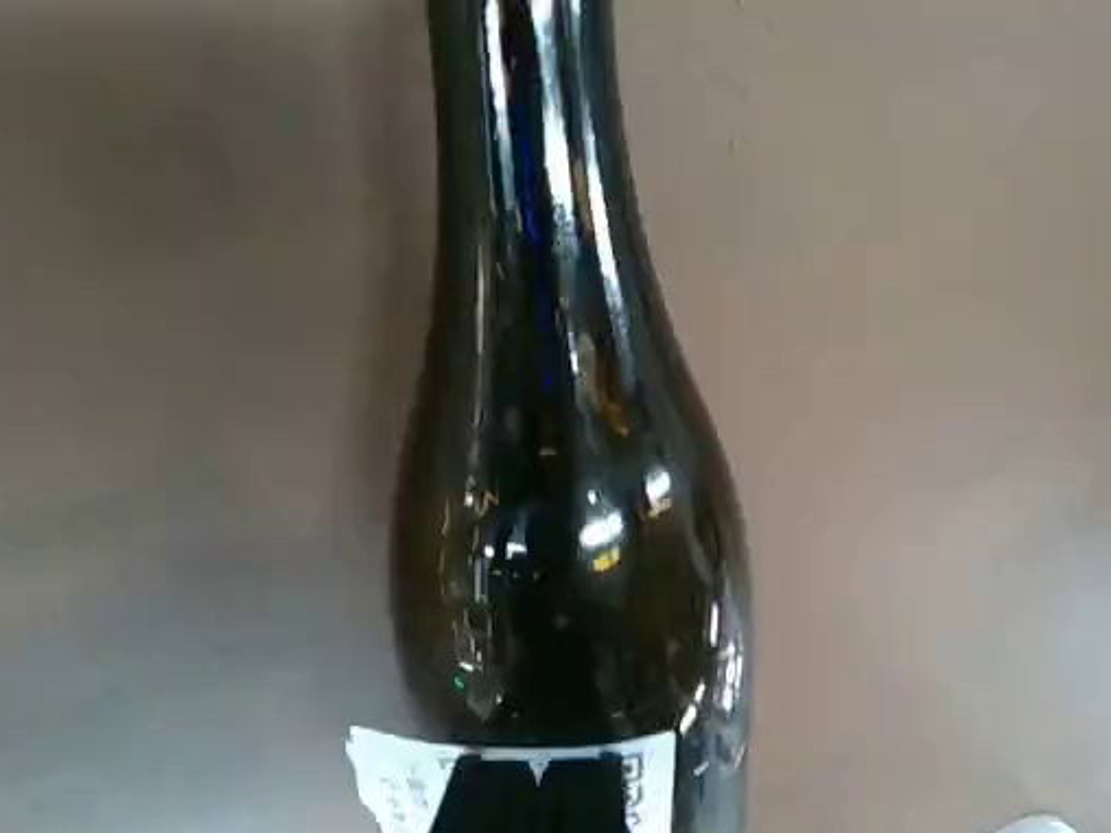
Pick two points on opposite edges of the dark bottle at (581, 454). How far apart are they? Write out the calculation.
Physical size: about 6.5 cm
Endpoints: (403, 454), (722, 454)
Size in pixels = 722 - 403 = 319 px
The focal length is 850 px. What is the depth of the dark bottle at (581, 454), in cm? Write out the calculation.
Depth = focal length * physical size / size in pixels = 850 * 6.5 / 319 = 17.3 cm
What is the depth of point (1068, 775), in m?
0.474
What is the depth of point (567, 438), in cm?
15.7
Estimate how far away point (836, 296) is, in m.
0.237
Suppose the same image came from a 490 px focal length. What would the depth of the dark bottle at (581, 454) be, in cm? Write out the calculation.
Depth = focal length * physical size / size in pixels = 490 * 6.5 / 319 = 10.0 cm
